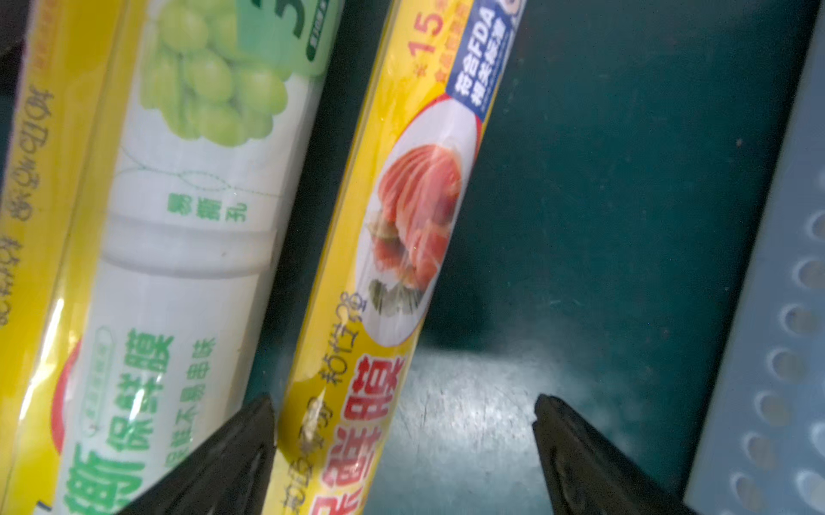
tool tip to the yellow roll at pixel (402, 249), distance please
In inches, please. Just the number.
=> 2.1
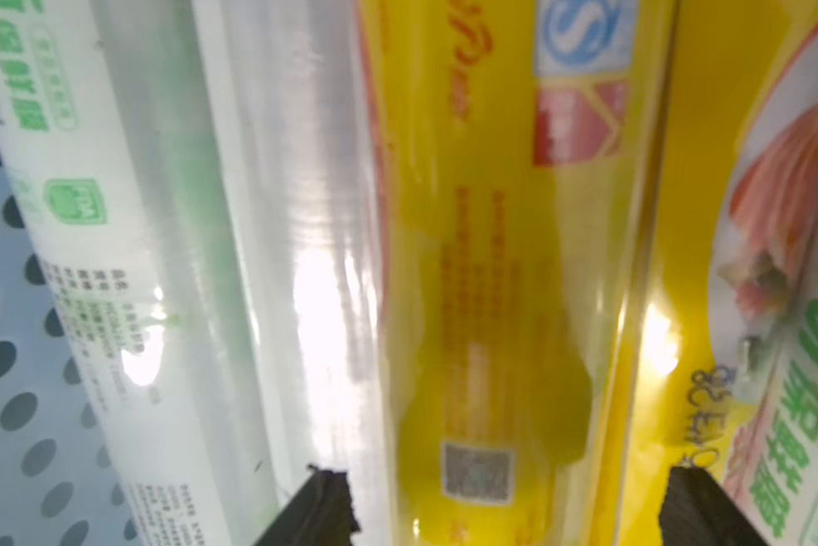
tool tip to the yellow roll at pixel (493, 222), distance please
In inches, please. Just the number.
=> 2.1
